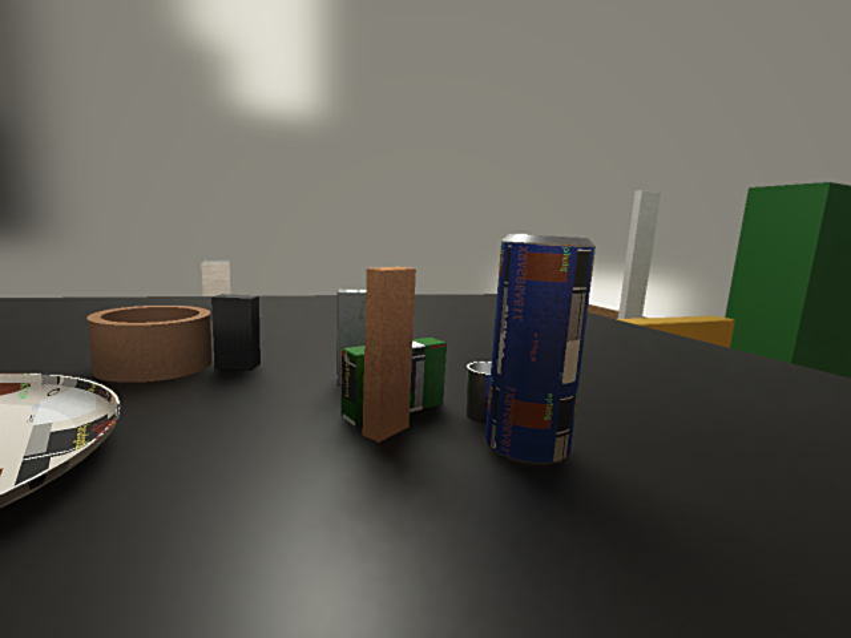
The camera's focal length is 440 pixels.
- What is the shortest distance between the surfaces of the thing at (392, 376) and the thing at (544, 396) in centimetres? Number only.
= 5.3
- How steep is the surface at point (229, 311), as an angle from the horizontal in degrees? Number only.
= 90
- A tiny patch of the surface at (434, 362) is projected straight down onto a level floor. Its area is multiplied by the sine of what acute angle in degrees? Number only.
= 0
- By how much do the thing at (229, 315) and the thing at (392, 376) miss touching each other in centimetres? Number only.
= 16.6
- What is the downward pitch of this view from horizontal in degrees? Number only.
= 11
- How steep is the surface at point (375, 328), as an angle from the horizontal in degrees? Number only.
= 90
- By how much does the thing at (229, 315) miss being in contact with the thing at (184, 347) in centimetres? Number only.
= 0.8
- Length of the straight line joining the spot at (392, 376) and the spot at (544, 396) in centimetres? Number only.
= 9.4
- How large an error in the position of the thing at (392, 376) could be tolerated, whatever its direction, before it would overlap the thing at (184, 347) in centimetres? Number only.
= 19.5
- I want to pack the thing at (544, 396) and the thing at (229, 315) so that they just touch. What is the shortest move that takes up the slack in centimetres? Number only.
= 23.1
